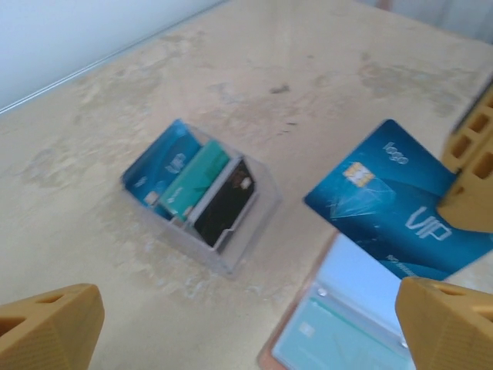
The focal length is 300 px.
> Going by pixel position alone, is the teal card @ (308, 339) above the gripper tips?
No.
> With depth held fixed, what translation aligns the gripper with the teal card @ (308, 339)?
Slide 51 millimetres right and 149 millimetres down.
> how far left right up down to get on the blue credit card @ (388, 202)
Move the gripper 66 millimetres right and 3 millimetres up.
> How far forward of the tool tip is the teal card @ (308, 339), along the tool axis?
93 millimetres from the fingertips.
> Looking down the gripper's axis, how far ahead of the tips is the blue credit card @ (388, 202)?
52 millimetres ahead.
